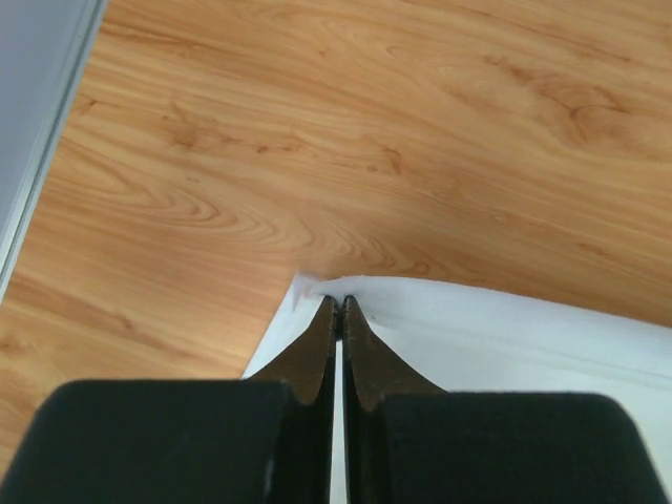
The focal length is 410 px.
> Give me the range from the camera to the surface at (x=270, y=329). Use m.
0.346m or so.
> Give me the depth of the surface at (x=53, y=296). Use m.
Approximately 0.353m.
> How far is the surface at (x=411, y=260) from the surface at (x=53, y=296) (m)?
About 0.312m.
> What is the depth value of the surface at (x=341, y=171) (m)?
The surface at (x=341, y=171) sits about 0.350m away.
> what's the real distance the surface at (x=186, y=370) to the surface at (x=633, y=29)
Use m.
Estimated: 0.480m.
